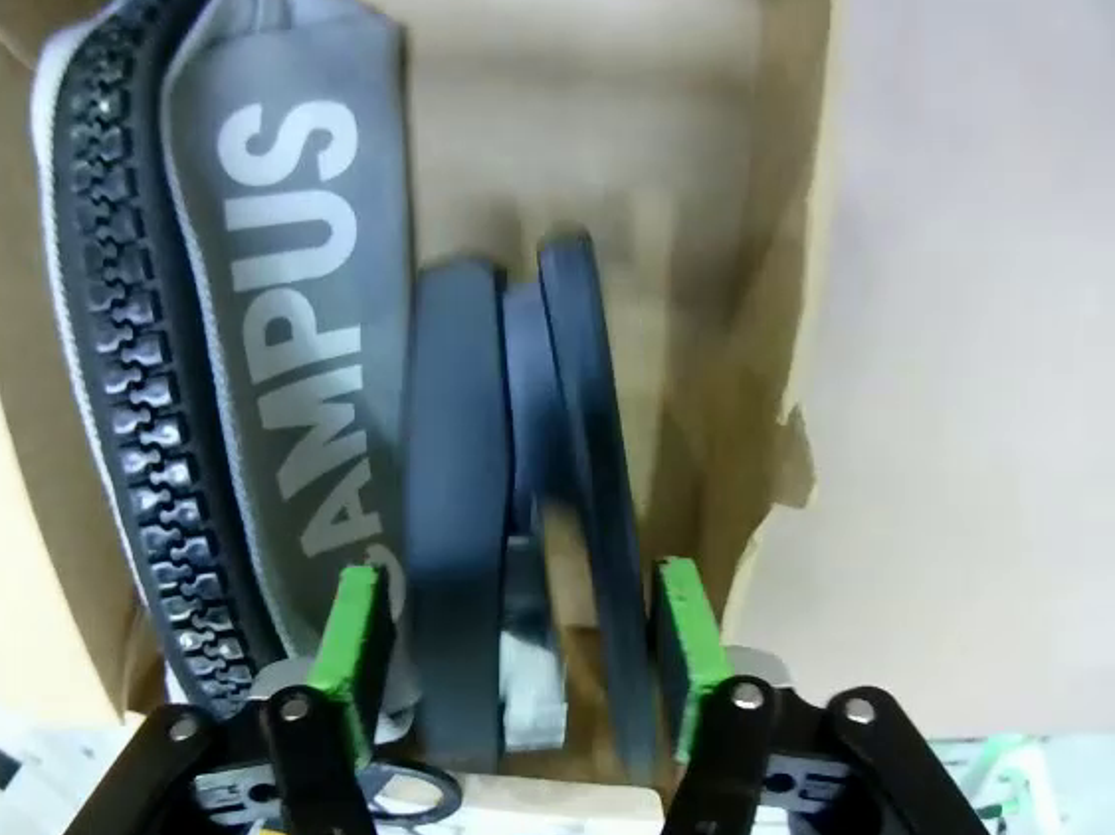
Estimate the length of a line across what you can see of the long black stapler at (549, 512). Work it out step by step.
Actual size ≈ 5.0 cm
Edges: (406, 525), (633, 506)
Apparent size = √((633 - 406)² + (525 - 506)²) = 228 px
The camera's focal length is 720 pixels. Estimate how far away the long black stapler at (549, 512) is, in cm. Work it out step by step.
Distance = focal length · actual size / apparent size = 720 · 5.0 / 228 = 15.8 cm
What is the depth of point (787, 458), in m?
0.143
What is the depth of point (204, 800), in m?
0.087
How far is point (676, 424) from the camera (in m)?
0.220
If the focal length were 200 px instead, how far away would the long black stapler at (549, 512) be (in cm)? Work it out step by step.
Distance = focal length · actual size / apparent size = 200 · 5.0 / 228 = 4.4 cm
